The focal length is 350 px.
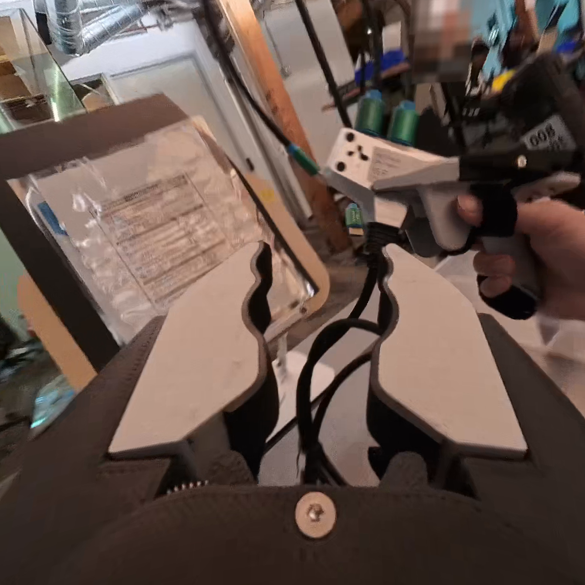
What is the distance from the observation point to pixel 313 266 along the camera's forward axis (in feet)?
1.746

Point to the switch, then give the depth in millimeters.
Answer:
[361, 160], 230 millimeters

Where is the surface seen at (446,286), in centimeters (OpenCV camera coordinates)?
(4.6, -0.2, 9.8)

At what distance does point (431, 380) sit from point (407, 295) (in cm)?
2.9

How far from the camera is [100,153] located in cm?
45.7

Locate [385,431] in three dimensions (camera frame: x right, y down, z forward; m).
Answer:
(0.020, 0.028, 0.073)

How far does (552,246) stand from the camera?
0.215 meters

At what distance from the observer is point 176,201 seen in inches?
18.95

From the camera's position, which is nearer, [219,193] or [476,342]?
[476,342]

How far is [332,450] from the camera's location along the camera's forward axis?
442mm

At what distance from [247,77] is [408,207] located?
451.8 centimetres

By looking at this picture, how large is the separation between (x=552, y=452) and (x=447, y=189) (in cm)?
19.4

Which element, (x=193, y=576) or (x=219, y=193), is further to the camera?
(x=219, y=193)

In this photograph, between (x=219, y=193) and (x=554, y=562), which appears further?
(x=219, y=193)

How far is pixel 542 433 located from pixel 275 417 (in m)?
0.056

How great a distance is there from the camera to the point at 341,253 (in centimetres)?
337.8

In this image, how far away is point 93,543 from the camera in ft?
0.172

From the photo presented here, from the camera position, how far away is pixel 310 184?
3.174 m

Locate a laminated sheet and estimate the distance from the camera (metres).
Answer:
[162,228], 0.471 metres
